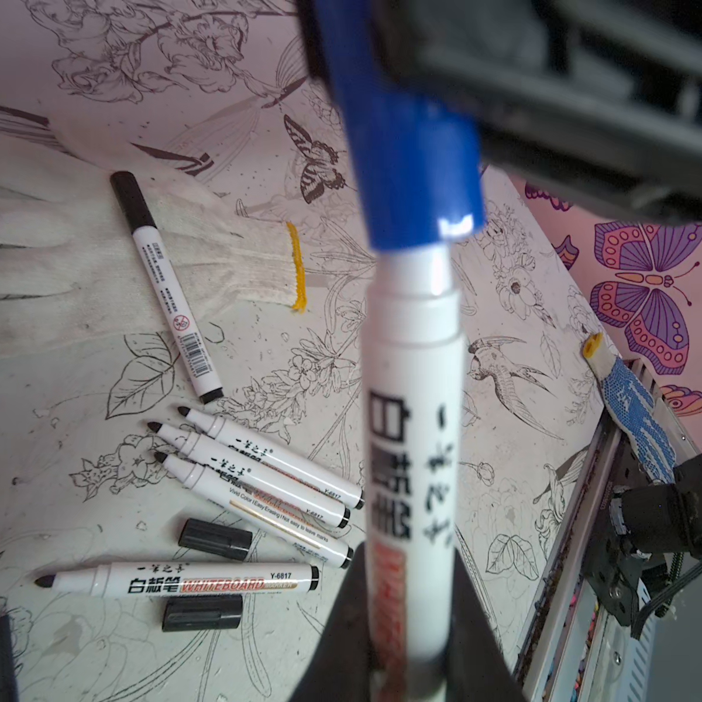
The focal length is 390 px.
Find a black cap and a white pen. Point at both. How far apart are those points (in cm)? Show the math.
Black cap: pixel (207, 537), depth ≈ 20.4 cm
White pen: pixel (195, 447), depth ≈ 21.6 cm
Offset in the image plane ≈ 4.3 cm
Depth offset = 21.6 - 20.4 = 1.2 cm
Distance = √(offset in the image plane² + depth offset²) = √(4.3² + 1.2²) = 4.5 cm
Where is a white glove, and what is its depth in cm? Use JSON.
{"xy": [71, 261], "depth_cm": 21.4}
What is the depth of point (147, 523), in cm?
20.1
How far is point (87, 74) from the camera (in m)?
0.27
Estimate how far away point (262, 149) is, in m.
0.34
